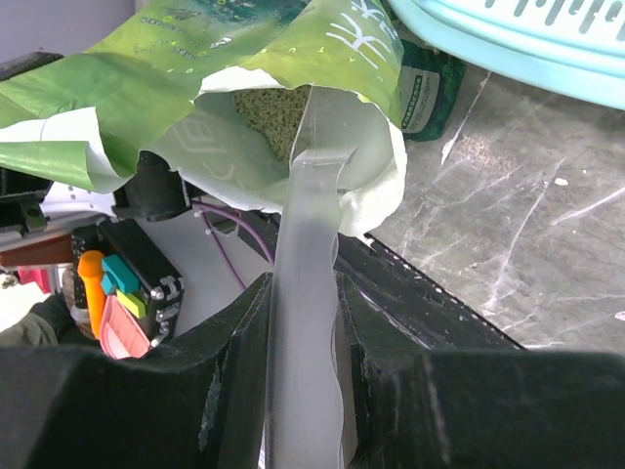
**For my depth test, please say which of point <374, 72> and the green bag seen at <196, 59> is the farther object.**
My answer is the green bag seen at <196, 59>.

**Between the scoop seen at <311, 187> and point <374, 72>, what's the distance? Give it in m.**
Roughly 0.05 m.

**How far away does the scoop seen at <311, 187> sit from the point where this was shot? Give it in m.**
Its depth is about 0.16 m.

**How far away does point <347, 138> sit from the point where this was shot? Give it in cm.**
It's roughly 18 cm from the lens.

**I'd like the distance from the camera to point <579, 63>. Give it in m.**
It's roughly 0.17 m from the lens.

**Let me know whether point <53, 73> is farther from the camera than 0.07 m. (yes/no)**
Yes.

